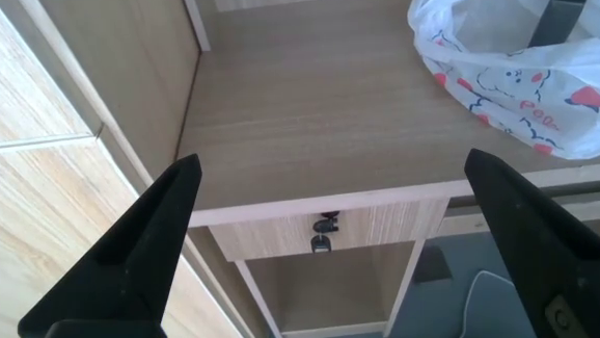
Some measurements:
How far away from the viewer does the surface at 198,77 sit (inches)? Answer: about 20 inches
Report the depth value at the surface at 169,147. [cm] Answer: about 40 centimeters
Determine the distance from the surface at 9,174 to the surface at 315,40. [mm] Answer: about 439 millimeters
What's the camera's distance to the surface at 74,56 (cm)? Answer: about 24 centimeters
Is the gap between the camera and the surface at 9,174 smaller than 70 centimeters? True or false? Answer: true
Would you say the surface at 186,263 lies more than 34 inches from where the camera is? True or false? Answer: false
